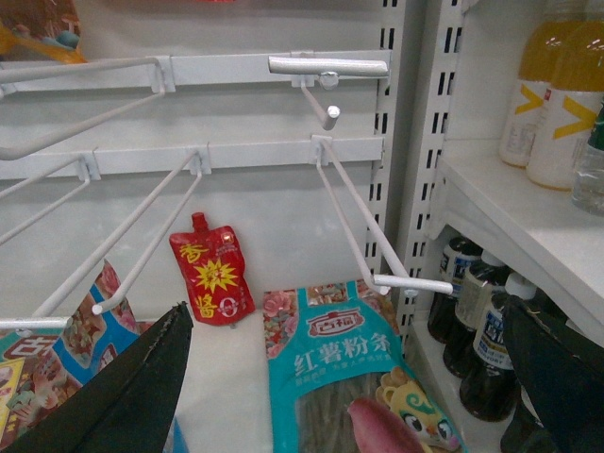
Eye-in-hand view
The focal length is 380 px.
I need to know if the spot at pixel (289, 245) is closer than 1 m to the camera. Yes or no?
yes

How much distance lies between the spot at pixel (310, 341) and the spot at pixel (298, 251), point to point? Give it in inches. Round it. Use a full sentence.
The estimated distance from the spot at pixel (298, 251) to the spot at pixel (310, 341) is 5 in.

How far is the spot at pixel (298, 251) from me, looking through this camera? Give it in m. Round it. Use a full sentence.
The z-distance from the camera to the spot at pixel (298, 251) is 0.56 m.

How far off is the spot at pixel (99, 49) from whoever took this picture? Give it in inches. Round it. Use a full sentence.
In this image, the depth of the spot at pixel (99, 49) is roughly 15 in.

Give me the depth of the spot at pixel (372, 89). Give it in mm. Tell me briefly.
The spot at pixel (372, 89) sits 463 mm from the camera.

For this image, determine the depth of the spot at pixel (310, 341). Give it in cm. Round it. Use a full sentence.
The spot at pixel (310, 341) appears at a camera distance of 50 cm.

